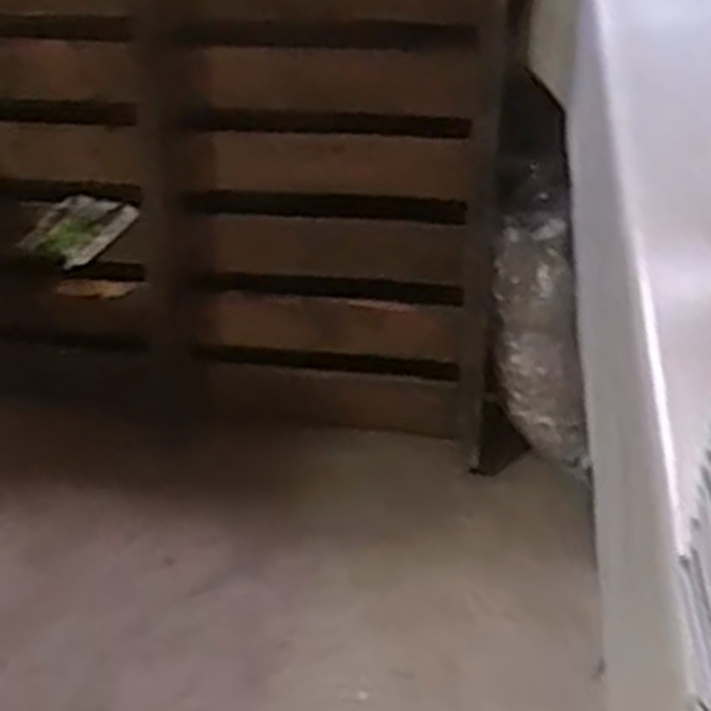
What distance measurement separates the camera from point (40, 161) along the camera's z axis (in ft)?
4.950

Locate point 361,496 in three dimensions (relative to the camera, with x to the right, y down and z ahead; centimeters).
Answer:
(0.8, 19.9, 152.0)

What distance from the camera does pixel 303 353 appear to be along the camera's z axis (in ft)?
5.227

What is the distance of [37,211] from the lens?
155.2cm

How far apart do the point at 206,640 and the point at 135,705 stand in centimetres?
11.8

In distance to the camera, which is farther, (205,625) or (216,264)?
(216,264)

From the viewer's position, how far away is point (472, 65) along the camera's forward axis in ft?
4.480

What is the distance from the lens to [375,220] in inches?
59.28

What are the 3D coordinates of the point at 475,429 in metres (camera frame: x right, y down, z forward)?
(0.176, 0.108, 1.574)

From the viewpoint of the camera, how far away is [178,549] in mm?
1455

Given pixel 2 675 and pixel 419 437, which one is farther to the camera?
pixel 419 437

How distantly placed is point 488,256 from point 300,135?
0.316 metres

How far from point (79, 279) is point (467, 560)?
27.81 inches

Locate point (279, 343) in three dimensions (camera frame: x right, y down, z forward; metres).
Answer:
(-0.114, -0.019, 1.590)

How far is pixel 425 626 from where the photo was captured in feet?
4.517

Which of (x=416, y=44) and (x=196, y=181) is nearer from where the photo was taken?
(x=416, y=44)

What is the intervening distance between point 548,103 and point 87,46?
0.650 m

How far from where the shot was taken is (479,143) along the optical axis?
1.417 meters

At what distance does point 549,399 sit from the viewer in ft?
4.874

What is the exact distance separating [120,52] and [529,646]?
3.192ft

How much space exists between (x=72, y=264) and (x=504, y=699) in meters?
0.860
